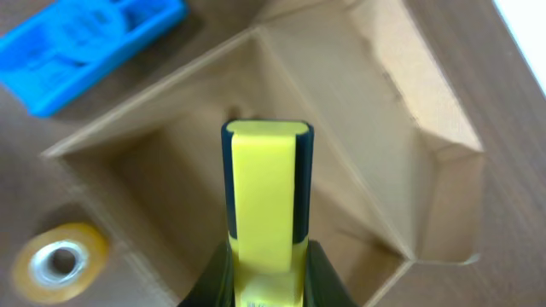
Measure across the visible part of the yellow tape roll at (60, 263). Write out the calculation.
Actual size ≈ 5.3 cm
Edges: (35, 238), (85, 288)
Size in pixels = √((85 − 35)² + (288 − 238)²) = 71 px
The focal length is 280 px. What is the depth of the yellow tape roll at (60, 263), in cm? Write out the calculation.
Distance from the camera = focal length × actual size / size in pixels = 280 × 5.3 / 71 = 20.9 cm
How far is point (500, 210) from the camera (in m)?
0.352
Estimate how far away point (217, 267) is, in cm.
7.2
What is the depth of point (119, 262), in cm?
23.3
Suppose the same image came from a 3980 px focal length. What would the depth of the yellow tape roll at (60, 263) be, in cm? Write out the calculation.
Distance from the camera = focal length × actual size / size in pixels = 3980 × 5.3 / 71 = 297.1 cm
